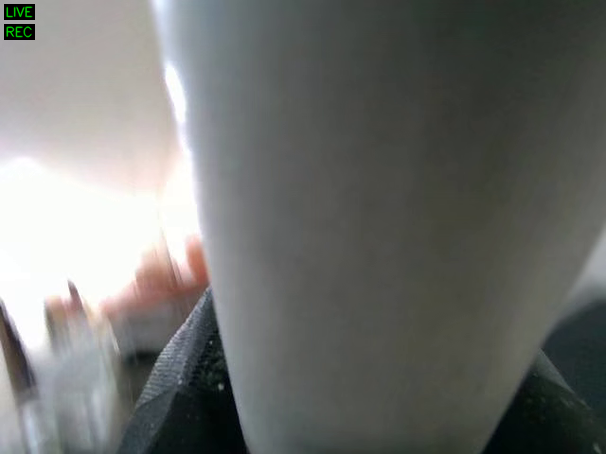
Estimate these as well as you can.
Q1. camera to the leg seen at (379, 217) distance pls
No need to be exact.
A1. 4 centimeters

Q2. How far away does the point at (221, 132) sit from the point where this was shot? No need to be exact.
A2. 5 centimeters

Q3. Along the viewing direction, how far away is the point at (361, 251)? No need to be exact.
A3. 5 centimeters

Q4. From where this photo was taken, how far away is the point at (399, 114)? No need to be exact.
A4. 4 centimeters

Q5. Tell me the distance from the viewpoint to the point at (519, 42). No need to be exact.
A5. 4 centimeters

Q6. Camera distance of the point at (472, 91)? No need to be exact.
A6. 4 centimeters

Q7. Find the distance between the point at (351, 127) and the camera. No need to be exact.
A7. 4 centimeters

